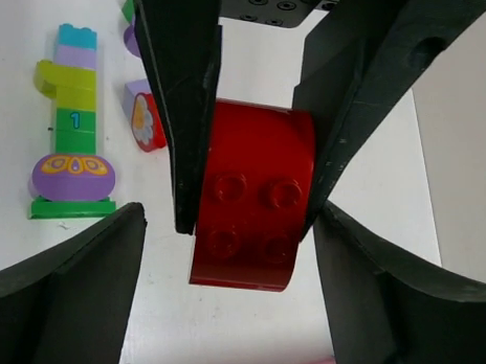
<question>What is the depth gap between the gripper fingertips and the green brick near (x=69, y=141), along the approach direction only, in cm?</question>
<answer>14.3</answer>
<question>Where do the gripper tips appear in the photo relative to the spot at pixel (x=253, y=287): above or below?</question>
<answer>above</answer>
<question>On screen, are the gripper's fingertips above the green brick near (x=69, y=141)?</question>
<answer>no</answer>
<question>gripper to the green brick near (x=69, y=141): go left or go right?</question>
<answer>left</answer>
